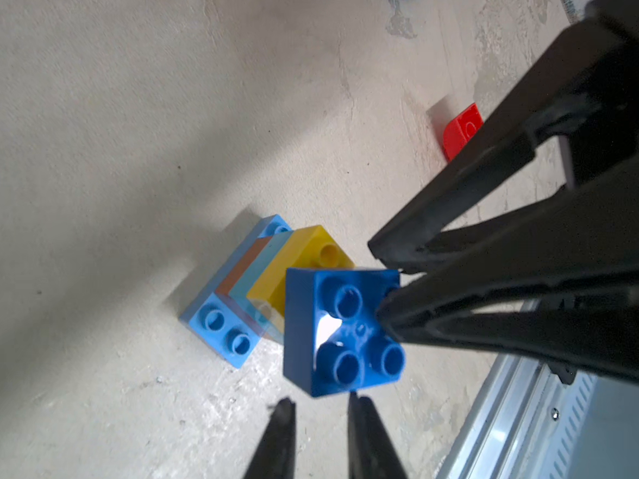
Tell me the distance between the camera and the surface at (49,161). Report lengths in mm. 148 mm
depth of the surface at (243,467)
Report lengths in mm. 183 mm
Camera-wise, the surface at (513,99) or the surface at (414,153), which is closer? the surface at (513,99)
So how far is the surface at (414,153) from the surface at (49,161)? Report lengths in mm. 218 mm
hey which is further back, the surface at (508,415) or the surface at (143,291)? the surface at (508,415)
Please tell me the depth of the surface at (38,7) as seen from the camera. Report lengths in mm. 149 mm
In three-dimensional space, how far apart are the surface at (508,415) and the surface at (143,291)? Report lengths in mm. 291 mm
